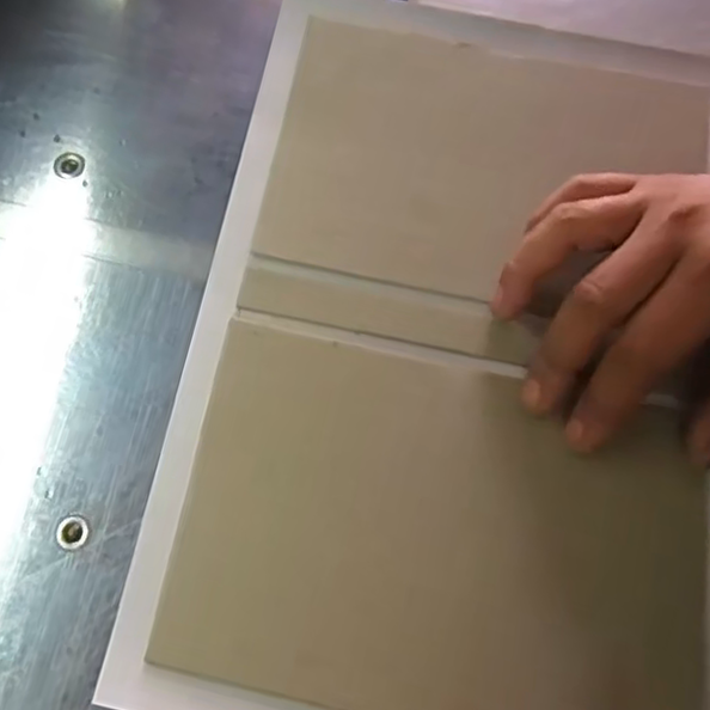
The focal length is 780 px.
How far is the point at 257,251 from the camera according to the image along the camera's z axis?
36.0 cm

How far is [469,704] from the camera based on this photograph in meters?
0.317

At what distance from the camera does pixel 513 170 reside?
0.389m

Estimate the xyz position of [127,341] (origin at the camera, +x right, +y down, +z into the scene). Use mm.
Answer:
(-119, -7, 401)

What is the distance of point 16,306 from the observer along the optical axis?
401 mm

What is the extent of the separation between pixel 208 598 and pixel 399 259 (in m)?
0.171

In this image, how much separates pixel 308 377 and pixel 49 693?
181 millimetres

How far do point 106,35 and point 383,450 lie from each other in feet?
1.001

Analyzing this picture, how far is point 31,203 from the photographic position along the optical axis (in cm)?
41.5

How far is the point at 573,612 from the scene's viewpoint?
32.6 cm

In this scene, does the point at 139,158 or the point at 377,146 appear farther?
the point at 139,158

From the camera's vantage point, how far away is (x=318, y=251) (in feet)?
1.201

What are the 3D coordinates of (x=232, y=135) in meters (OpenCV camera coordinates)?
(-0.070, -0.126, 0.438)

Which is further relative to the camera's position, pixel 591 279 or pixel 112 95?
pixel 112 95

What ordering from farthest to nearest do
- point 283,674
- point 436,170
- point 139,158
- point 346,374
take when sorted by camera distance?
point 139,158 > point 436,170 > point 346,374 > point 283,674

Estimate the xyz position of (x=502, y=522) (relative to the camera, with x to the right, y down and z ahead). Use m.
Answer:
(0.059, 0.068, 0.336)

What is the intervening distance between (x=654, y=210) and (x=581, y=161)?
7.7 cm

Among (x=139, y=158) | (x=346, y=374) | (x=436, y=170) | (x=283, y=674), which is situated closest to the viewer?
(x=283, y=674)

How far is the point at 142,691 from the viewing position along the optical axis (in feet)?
1.000

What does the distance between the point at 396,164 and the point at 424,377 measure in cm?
11.1

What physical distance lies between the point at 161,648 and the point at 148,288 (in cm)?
18.3

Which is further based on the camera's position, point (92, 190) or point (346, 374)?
point (92, 190)

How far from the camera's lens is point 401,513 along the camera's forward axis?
1.109ft
